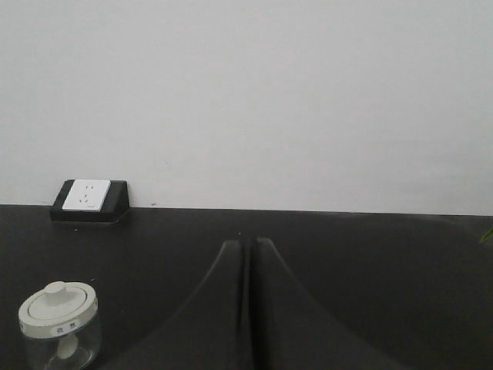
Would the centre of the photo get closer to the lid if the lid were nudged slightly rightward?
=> yes
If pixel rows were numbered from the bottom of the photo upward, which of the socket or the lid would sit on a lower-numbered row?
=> the lid
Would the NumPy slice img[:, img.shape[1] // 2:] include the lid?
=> no
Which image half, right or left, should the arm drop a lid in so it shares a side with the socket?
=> left
